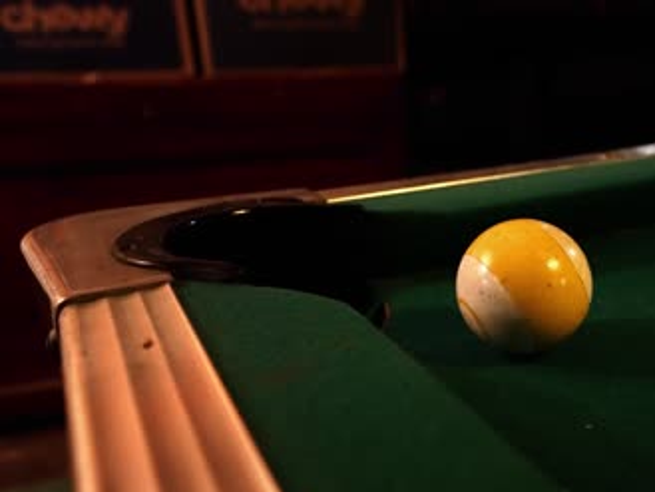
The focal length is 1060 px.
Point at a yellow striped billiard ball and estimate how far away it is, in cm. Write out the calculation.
Position in the image: (524, 285)
Endpoints: (456, 291), (590, 279)
Apparent span = sqrt((590 - 456)**2 + (291 - 279)**2) = 135 px
Real span ~ 5.7 cm
Distance = focal length * real span / apparent span = 1060 * 5.7 / 135 = 44.8 cm
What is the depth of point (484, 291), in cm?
45.3
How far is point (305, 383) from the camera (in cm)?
36.3
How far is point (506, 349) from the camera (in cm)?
45.4
